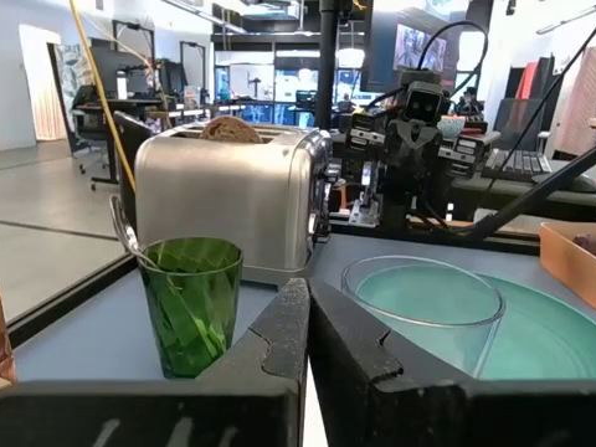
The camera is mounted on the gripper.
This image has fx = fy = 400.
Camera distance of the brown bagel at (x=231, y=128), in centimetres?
53.7 centimetres
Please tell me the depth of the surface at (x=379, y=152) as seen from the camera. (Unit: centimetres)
60.4 centimetres
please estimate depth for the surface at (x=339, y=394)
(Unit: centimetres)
8.0 centimetres
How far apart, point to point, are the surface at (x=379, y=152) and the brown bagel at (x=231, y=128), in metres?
0.221 metres
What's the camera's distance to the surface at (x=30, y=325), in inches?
16.2 inches
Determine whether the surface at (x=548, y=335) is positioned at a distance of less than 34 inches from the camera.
yes
